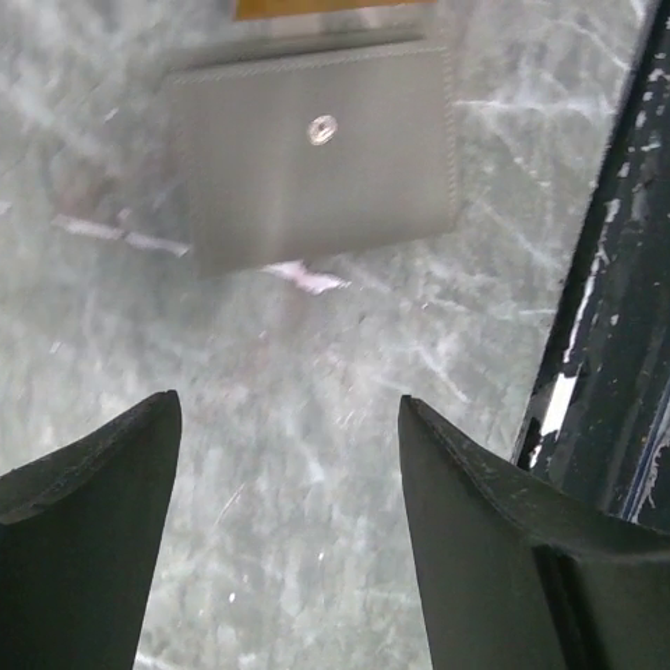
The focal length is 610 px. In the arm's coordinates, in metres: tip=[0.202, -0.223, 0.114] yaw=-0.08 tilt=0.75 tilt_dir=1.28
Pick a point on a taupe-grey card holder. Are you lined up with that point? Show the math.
Taupe-grey card holder: pixel (316, 131)
Going straight down, the gripper lands at: (251, 341)
Error right in the image ≈ 0.021 m
Error up in the image ≈ 0.080 m
Image right, in the arm's axes = (cos(yaw), sin(yaw)) = (cos(-0.08), sin(-0.08)) = (0.997, -0.080)
Image up, in the arm's axes = (-sin(yaw), cos(yaw)) = (0.080, 0.997)
Move = error right × image right + error up × image up = 0.021 × (0.997, -0.080) + 0.080 × (0.080, 0.997) = (0.027, 0.078) m
Target = tip + move = (0.202, -0.223) + (0.027, 0.078) = (0.229, -0.145) m
Length of the move = √(0.027² + 0.078²) = 0.083 m
Lined up (within 0.02 m)? 0.083 ≥ 0.02, so no
